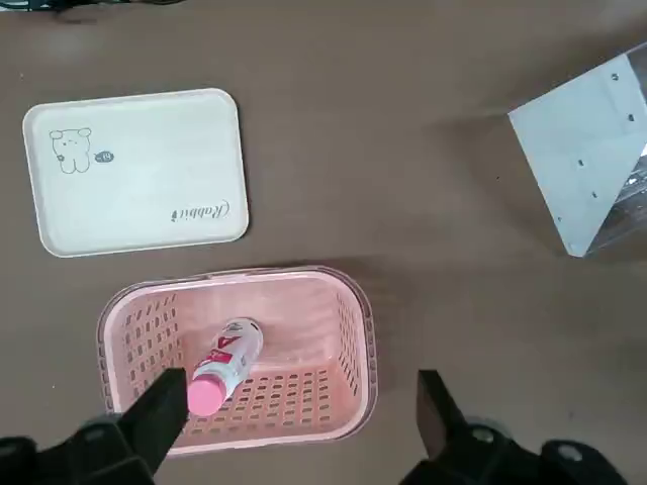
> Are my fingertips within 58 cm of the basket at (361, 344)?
yes
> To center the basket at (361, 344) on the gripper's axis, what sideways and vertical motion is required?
right: 4.3 cm, down: 8.7 cm
